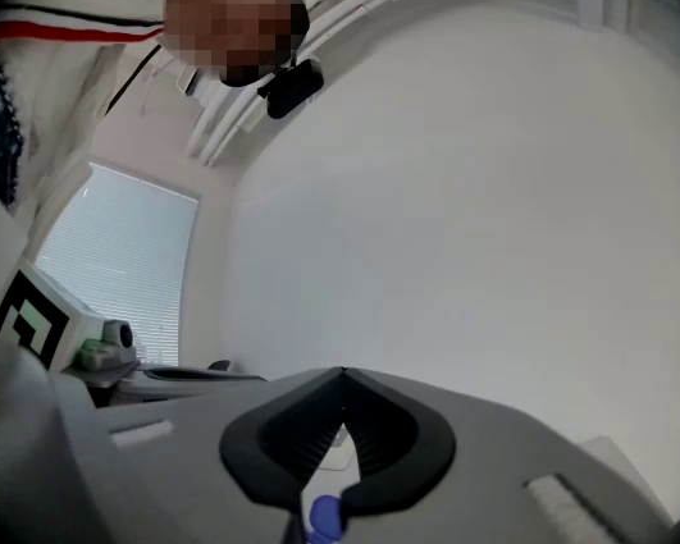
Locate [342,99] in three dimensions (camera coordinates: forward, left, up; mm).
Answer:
(850, -7, 944)

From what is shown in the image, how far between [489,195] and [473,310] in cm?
28.3

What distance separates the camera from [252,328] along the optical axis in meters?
0.919

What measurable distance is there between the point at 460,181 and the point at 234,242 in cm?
136.8

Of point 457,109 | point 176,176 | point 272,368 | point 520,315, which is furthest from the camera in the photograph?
point 176,176

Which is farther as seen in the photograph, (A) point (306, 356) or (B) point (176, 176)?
(B) point (176, 176)

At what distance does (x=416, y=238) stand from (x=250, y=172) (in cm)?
152.0

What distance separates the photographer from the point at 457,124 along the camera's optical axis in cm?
44.9

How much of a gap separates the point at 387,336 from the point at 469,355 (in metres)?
0.210

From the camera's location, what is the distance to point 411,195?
518mm

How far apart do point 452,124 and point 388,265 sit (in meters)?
0.492

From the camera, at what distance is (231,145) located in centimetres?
166.7

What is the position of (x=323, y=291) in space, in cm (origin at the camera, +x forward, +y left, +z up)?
(66.8, 5.8, -6.7)

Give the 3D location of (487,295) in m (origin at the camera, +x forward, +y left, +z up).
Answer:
(0.359, -0.323, -0.050)

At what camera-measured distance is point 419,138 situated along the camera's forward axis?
0.528 m

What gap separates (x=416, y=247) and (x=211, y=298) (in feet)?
4.594

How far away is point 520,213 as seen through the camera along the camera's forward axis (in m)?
0.331

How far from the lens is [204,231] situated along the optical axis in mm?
1339

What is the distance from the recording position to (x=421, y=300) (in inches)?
17.88

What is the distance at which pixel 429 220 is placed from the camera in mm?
473

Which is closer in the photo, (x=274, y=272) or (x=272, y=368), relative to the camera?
(x=272, y=368)

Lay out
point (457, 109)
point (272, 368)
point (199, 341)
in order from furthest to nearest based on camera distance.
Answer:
point (199, 341)
point (272, 368)
point (457, 109)

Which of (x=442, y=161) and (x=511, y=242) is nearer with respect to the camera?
(x=511, y=242)
